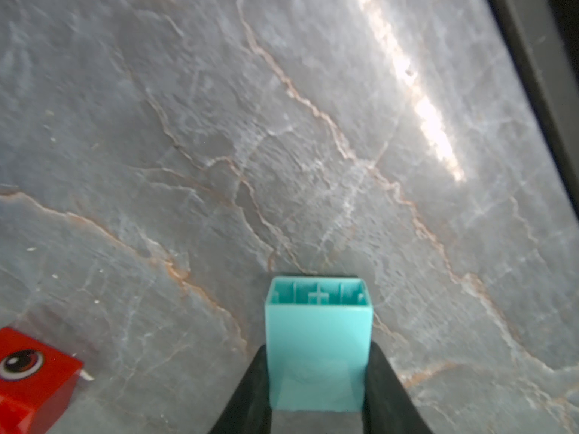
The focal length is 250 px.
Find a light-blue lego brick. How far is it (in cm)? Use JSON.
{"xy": [320, 311], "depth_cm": 7.6}
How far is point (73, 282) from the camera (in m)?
0.092
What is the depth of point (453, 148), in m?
0.077
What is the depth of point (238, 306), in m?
0.094
